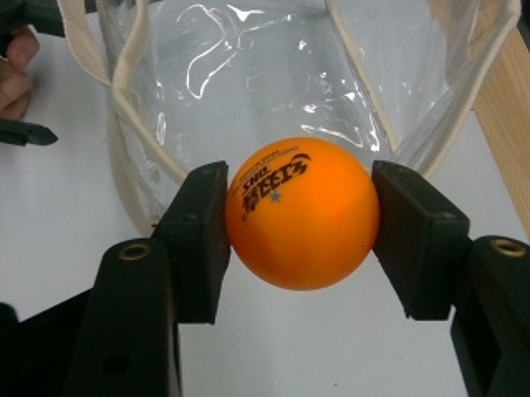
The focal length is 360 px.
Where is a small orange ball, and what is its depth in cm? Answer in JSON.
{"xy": [302, 209], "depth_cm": 8.7}
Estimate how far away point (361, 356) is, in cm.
30.1
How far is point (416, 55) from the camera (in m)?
0.37
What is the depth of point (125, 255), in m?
0.07
